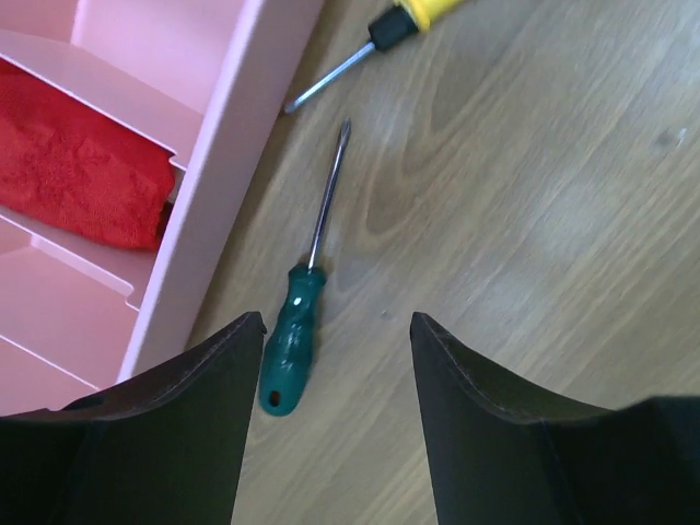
Q1. is the surface at (x=662, y=375) closer than 5 in to the camera
A1. Nope.

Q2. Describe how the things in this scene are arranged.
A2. A pink plastic tray with compartments sits at the upper left on a wood-grain surface, with one compartment in use. Two screwdrivers lie outside it, one near the middle and one partly cut off at the top. Two dark gripper fingers reach in from the bottom, and the right side of the surface is mostly clear.

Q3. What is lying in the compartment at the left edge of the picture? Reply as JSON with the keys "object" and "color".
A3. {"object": "cloth", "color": "red"}

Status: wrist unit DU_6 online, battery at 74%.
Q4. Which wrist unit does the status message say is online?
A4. The status message says wrist unit DU_6 is online.

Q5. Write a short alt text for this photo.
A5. A gripper hovers over a green-handled screwdriver lying on a wooden surface next to a pink tray.

